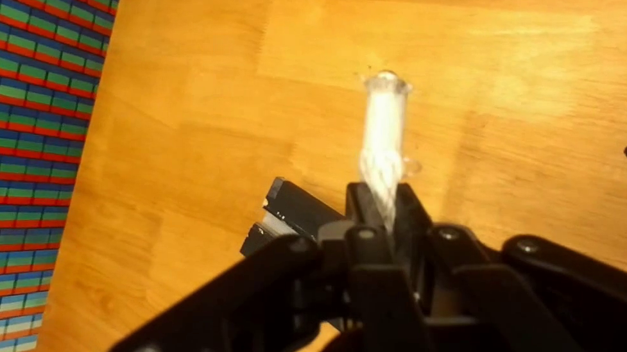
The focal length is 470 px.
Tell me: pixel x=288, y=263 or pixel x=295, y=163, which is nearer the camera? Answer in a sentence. Pixel x=288, y=263 is closest.
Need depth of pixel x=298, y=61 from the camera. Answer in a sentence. The camera is 42.1 cm from pixel x=298, y=61.
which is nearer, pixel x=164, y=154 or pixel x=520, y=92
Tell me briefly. Pixel x=520, y=92.
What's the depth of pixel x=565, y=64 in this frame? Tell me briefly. Roughly 32.7 cm.
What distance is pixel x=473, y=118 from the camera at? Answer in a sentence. I'd estimate 35.1 cm.
